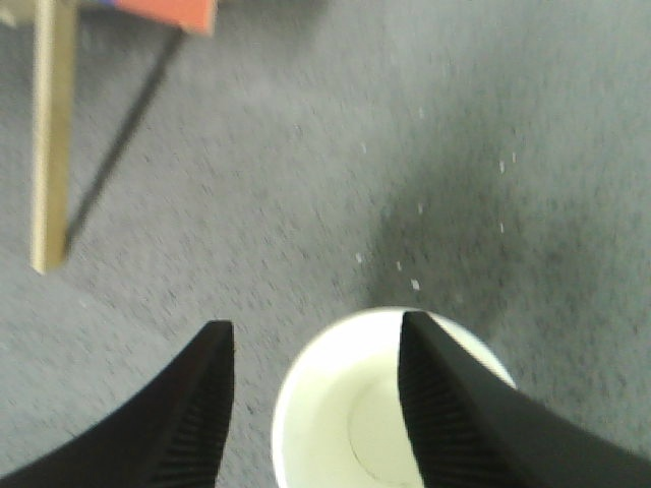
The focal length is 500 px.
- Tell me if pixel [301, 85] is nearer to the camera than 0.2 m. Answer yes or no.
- No.
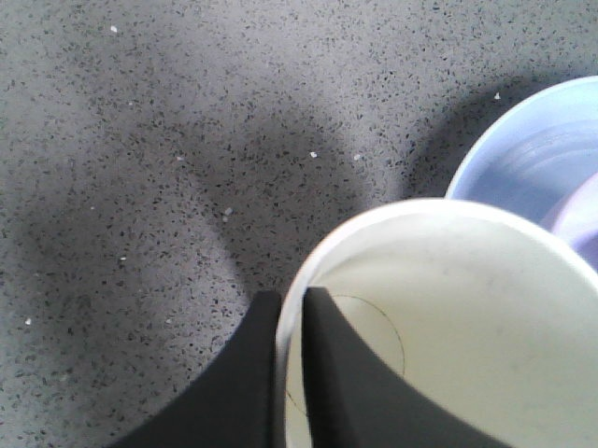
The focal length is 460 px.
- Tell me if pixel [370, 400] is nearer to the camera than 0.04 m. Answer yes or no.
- No.
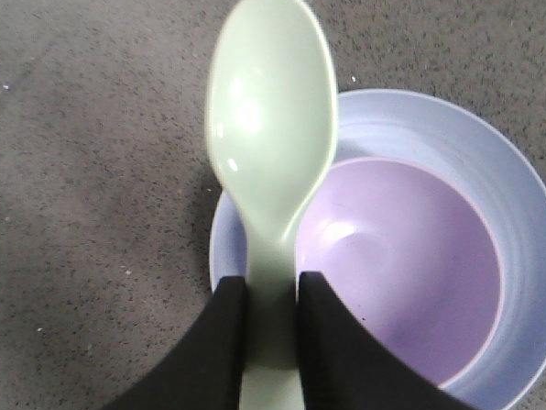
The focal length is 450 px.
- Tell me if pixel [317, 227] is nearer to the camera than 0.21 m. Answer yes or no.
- No.
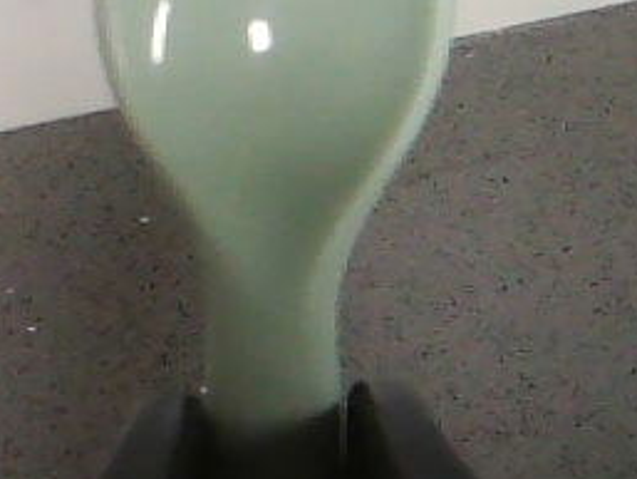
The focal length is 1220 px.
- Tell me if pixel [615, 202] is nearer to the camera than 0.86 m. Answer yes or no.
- Yes.
